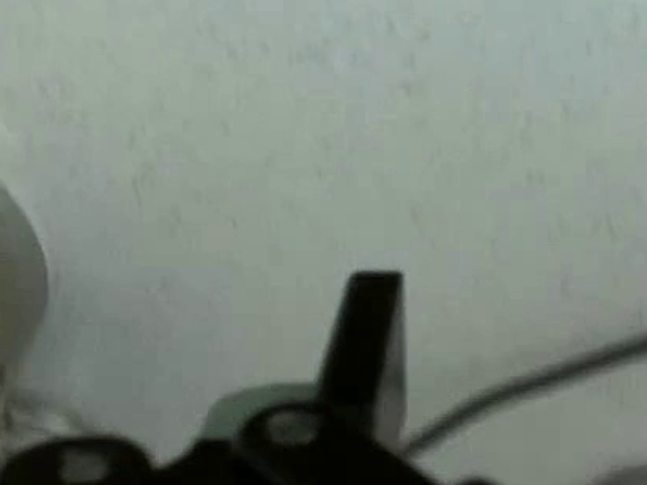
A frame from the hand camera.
Operator: In this image, is the bench near column 235, row 126 over 1000mm away from the camera?
Robot: no
Operator: Give me the direct distance from the spot at pixel column 502, row 90 to the bench near column 235, row 126.
Robot: 110mm
Operator: What's the distance to the spot at pixel column 502, row 90 from the camera position?
Robot: 451mm
Operator: So how far away from us is the spot at pixel column 331, row 74 in this picture?
Robot: 456mm
Operator: What's the distance between the spot at pixel column 309, row 174 and the spot at pixel column 331, row 74?
Robot: 51mm
Operator: From the camera, how far is the spot at pixel column 309, row 174?
Robot: 490mm
Operator: Compute the depth of the spot at pixel column 400, row 158 in camera coordinates.
Robot: 479mm
